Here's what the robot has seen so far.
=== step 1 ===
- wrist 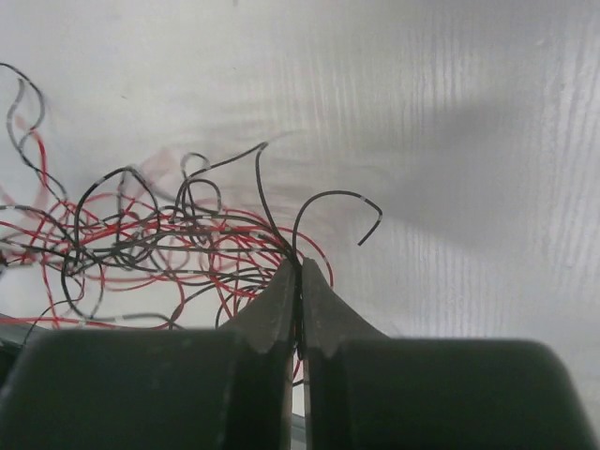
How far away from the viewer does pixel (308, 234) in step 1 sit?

about 21.5 centimeters

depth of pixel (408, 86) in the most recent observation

about 16.9 centimeters

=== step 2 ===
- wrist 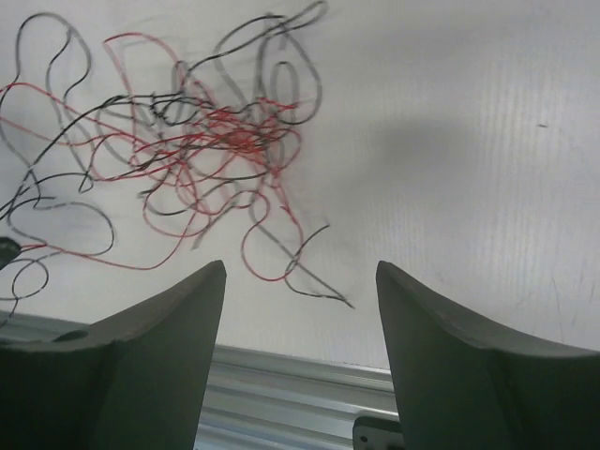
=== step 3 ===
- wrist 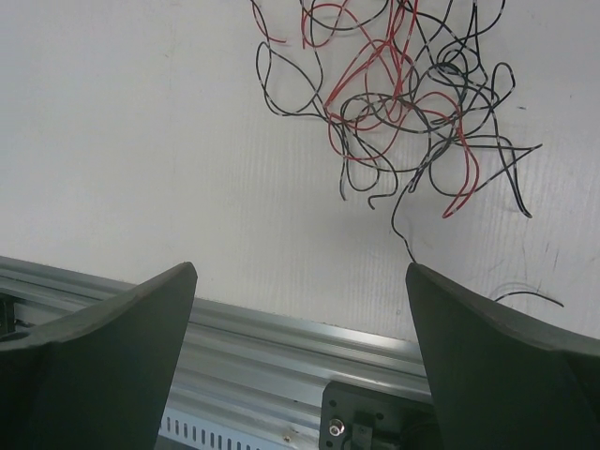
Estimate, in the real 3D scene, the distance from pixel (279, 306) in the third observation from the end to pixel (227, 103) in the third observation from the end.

about 15.1 centimeters

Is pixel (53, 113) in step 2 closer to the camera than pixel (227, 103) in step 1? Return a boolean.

false

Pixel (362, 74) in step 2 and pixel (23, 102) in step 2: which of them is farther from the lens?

pixel (23, 102) in step 2

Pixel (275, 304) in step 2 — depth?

about 31.4 centimeters

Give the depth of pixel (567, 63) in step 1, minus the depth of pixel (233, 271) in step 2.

-17.4 centimeters

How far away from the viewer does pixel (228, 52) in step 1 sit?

about 20.2 centimeters

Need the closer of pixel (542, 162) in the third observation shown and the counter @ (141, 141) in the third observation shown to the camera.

pixel (542, 162) in the third observation shown

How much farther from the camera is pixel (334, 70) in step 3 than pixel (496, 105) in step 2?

5.7 centimeters

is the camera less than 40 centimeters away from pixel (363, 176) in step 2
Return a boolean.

true

